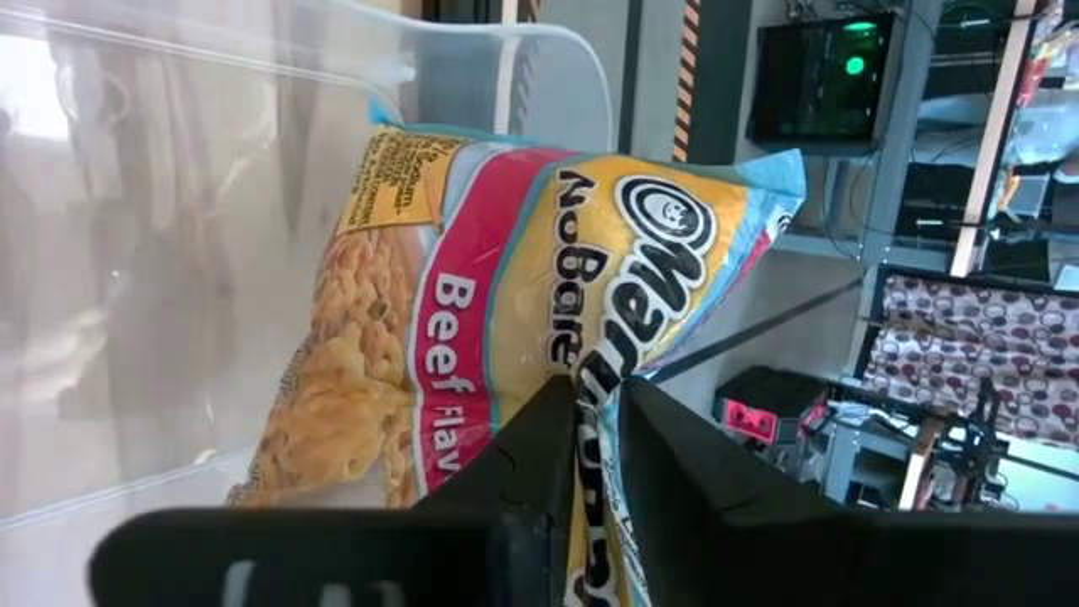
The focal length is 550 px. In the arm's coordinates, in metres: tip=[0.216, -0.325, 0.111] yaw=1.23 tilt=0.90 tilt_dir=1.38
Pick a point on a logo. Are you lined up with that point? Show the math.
Logo: at (587, 366)
Spot straight below the gripper: (302, 310)
Error right in the picture ≈ -0.003 m
Error up in the picture ≈ 0.008 m (measured parallel to the ground, though from here the point appears below the landing spot)
Picture right, in the arm's axes = (cos(yaw), sin(yaw)) = (cos(1.23), sin(1.23)) = (0.334, 0.942)
Picture up, in the arm's axes = (-sin(yaw), cos(yaw)) = (-0.942, 0.334)
Move = error right × picture right + error up × picture up = -0.003 × (0.334, 0.942) + 0.008 × (-0.942, 0.334) = (-0.009, 0.000) m
Target = tip + move = (0.216, -0.325) + (-0.009, 0.000) = (0.207, -0.325) m
Distance to move = √((-0.009)² + 0.000²) = 0.009 m
Lined up (within 0.02 m)? 0.009 < 0.02, so yes
